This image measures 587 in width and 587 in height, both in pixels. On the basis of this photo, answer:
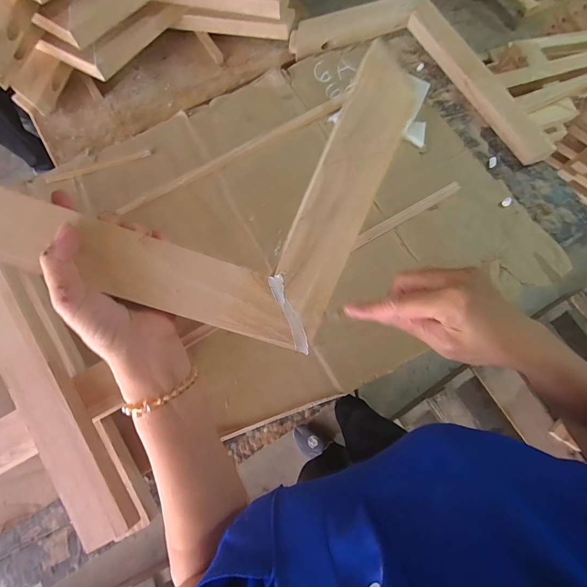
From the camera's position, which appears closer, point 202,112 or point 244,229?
point 244,229

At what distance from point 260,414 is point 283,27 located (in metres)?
0.728

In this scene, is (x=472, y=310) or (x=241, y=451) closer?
(x=472, y=310)

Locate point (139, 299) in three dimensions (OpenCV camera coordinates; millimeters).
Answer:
(-119, 5, 253)

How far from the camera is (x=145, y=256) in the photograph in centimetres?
25.7

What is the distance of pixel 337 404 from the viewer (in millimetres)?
1108

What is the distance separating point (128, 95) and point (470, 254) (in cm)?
71.9

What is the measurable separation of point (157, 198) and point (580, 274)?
60.83 inches

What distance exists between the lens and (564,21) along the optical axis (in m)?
1.140

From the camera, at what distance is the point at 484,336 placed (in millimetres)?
229

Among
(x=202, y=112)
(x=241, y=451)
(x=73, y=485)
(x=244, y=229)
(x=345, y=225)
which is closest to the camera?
(x=345, y=225)

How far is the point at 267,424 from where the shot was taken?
1.557 feet

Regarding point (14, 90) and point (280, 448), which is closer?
point (14, 90)

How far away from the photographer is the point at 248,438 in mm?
470

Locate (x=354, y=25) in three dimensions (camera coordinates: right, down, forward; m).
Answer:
(0.126, -0.549, 0.648)

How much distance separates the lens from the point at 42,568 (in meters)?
0.432

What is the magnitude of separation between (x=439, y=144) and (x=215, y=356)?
0.539 metres

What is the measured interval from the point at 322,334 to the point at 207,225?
0.895 ft

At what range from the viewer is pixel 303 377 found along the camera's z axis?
1.532ft

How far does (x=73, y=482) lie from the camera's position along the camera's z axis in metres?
0.366

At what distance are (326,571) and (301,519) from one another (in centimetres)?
3.8

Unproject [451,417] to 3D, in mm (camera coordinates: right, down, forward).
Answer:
(517, 403, 1027)

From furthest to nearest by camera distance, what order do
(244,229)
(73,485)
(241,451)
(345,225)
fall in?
(244,229), (241,451), (73,485), (345,225)
